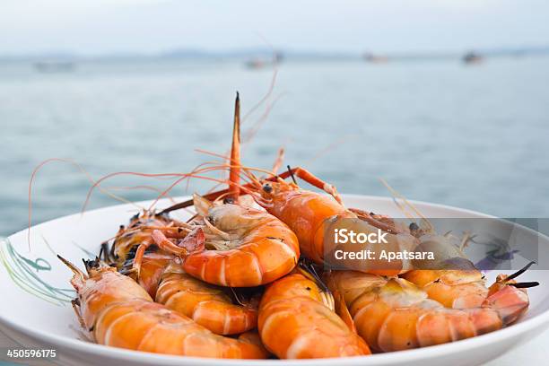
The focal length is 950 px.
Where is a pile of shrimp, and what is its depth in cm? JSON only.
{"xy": [275, 280], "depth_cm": 51.5}
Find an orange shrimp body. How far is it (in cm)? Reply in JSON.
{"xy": [146, 320], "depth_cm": 47.2}
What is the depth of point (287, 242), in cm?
52.8
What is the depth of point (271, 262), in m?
0.510
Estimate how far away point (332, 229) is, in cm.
55.2
